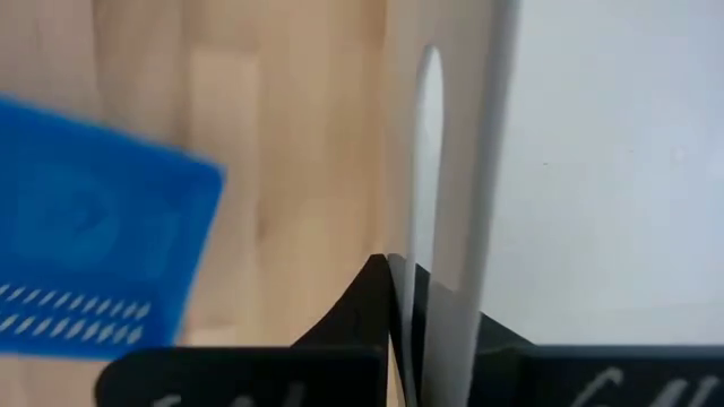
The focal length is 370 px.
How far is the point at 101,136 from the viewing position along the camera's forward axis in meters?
0.205

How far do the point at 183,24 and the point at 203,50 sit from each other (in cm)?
1.8

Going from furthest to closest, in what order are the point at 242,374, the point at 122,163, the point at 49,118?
1. the point at 122,163
2. the point at 49,118
3. the point at 242,374

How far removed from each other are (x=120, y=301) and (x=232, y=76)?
161 millimetres

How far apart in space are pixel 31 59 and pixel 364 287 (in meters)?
0.238

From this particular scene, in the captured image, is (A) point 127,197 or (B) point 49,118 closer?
(B) point 49,118

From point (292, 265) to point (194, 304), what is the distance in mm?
72

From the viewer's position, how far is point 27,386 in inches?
8.73

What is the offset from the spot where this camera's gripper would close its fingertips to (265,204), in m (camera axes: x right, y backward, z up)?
(-0.078, -0.153, 0.020)

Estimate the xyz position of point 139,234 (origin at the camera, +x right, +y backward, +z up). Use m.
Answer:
(-0.141, -0.234, -0.018)

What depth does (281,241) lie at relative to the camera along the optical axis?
0.889ft

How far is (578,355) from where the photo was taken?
0.035 m

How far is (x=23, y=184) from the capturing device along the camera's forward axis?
0.206 meters

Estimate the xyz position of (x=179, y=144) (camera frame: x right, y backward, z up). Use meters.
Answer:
(-0.116, -0.235, 0.040)

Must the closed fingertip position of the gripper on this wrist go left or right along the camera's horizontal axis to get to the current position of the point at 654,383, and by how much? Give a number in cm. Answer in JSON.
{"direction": "right", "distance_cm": 1.9}

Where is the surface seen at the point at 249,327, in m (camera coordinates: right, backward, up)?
(-0.082, -0.271, -0.089)

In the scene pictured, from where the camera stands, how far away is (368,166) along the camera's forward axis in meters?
0.289

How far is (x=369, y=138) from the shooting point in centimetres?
28.6

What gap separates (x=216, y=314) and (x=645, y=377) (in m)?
0.267

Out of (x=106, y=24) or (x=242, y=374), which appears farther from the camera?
(x=106, y=24)

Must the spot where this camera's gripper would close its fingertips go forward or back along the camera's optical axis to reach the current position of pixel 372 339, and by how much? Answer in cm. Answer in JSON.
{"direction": "back", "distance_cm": 5.0}

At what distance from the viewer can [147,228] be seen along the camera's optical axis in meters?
0.235

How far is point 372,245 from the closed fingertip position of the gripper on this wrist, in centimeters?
19.3

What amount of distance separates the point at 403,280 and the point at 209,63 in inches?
8.32

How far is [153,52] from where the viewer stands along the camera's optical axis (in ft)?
0.726

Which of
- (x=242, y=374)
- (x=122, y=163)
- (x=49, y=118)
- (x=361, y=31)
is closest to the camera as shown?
(x=242, y=374)

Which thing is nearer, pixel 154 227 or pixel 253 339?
pixel 154 227
